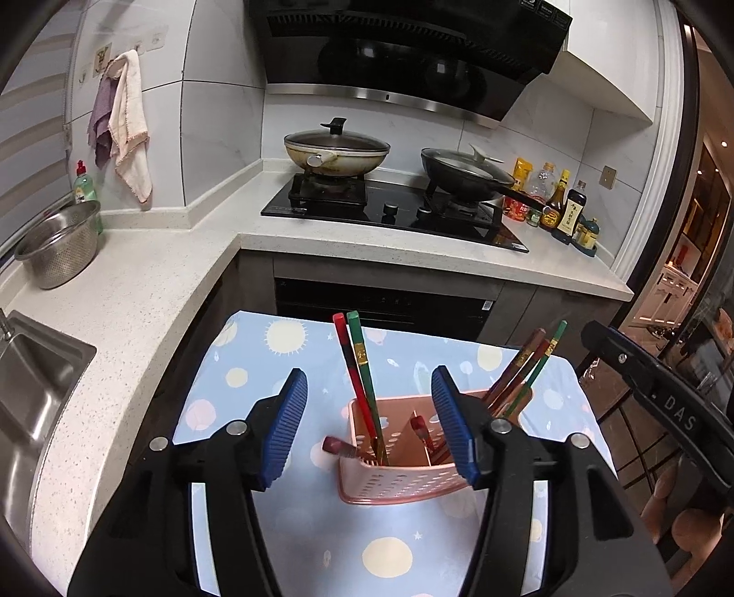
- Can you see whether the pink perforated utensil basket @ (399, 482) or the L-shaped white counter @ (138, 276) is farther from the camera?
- the L-shaped white counter
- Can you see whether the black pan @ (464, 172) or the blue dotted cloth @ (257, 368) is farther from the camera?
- the black pan
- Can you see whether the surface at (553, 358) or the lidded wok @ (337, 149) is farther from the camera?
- the lidded wok @ (337, 149)
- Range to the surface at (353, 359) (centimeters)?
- 18.9 cm
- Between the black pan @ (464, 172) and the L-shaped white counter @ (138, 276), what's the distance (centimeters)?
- 83.0 cm
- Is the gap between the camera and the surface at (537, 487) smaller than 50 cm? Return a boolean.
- true
